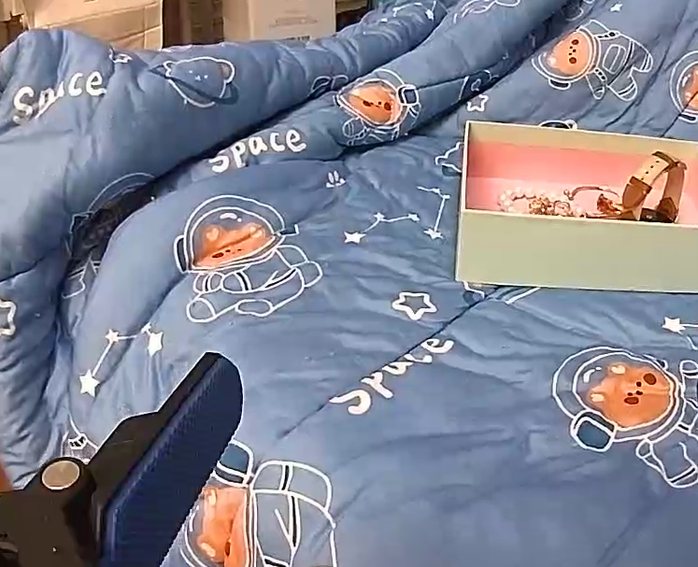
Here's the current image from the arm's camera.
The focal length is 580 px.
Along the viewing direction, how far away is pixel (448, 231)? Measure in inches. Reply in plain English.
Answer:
From where the picture was taken, pixel (448, 231) is about 15.0 inches away.
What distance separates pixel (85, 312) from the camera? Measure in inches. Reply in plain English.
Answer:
Pixel (85, 312) is at a depth of 12.5 inches.
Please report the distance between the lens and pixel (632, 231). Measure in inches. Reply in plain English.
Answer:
The estimated depth of pixel (632, 231) from the camera is 11.6 inches.
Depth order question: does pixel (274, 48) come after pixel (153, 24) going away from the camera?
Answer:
No
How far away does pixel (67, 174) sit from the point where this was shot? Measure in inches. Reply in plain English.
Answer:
The distance from the camera to pixel (67, 174) comes out to 12.8 inches.
